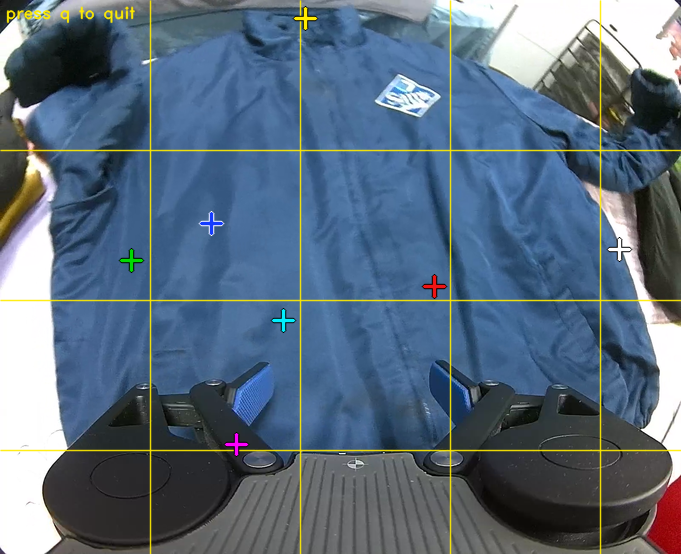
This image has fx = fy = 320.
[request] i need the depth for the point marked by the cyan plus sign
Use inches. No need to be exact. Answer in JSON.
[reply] {"value_in": 8}
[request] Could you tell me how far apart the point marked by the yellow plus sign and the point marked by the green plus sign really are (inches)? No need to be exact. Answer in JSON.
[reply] {"value_in": 17}
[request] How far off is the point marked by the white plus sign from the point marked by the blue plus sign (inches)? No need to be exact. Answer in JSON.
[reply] {"value_in": 16}
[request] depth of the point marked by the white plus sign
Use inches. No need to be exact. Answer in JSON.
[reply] {"value_in": 10}
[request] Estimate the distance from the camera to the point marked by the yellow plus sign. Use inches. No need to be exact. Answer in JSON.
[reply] {"value_in": 14}
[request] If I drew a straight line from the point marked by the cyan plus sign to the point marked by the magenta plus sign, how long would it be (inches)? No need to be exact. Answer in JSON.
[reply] {"value_in": 5}
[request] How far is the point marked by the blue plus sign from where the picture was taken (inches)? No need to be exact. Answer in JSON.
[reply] {"value_in": 8}
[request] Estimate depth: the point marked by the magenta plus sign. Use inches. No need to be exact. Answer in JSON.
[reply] {"value_in": 3}
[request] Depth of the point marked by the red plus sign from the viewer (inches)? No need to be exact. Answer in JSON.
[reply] {"value_in": 9}
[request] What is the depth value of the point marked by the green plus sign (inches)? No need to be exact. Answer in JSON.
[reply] {"value_in": 8}
